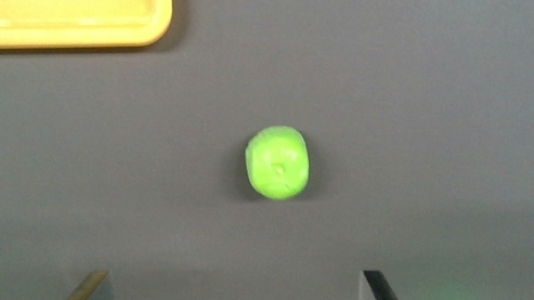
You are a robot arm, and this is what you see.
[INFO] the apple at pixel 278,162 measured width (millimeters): 64
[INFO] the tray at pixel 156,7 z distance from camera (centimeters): 42.7
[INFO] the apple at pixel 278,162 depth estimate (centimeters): 41.4
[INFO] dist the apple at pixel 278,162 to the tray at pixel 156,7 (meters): 0.201
